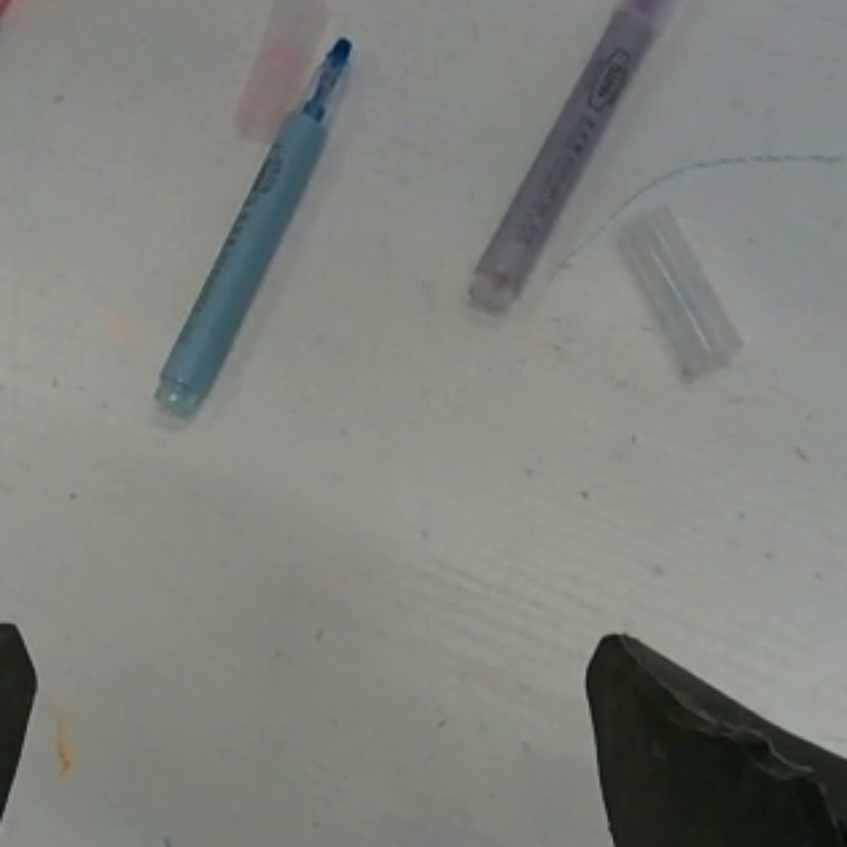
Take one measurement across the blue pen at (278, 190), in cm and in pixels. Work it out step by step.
Actual span ≈ 10.5 cm
Edge pixels: (170, 412), (349, 45)
Apparent span = √((349 − 170)² + (412 − 45)²) = 408 px
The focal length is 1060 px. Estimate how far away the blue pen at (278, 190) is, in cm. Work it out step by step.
Distance from the camera = focal length × actual span ÷ apparent span = 1060 × 10.5 ÷ 408 = 27.3 cm
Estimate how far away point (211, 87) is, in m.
0.277
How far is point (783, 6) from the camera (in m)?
0.262
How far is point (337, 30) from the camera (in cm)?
27.6
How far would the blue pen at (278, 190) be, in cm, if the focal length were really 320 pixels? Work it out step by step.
Distance from the camera = focal length × actual span ÷ apparent span = 320 × 10.5 ÷ 408 = 8.2 cm
